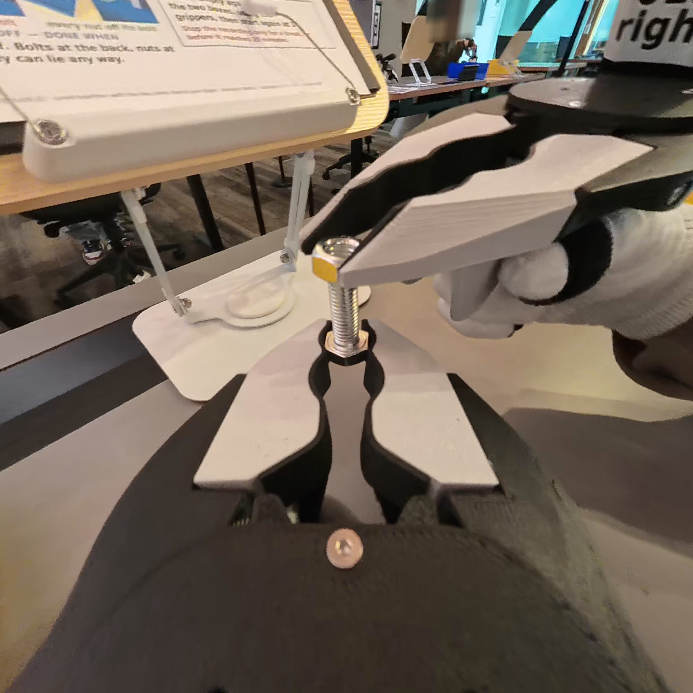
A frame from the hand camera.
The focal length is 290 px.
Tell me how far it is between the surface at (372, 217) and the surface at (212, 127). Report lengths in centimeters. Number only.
14.0
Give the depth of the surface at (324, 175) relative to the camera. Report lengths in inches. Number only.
113.5
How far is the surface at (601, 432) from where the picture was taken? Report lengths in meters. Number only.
0.217
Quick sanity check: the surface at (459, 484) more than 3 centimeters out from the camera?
yes
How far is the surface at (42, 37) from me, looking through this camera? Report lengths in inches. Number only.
5.8
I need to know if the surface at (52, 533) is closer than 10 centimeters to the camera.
no
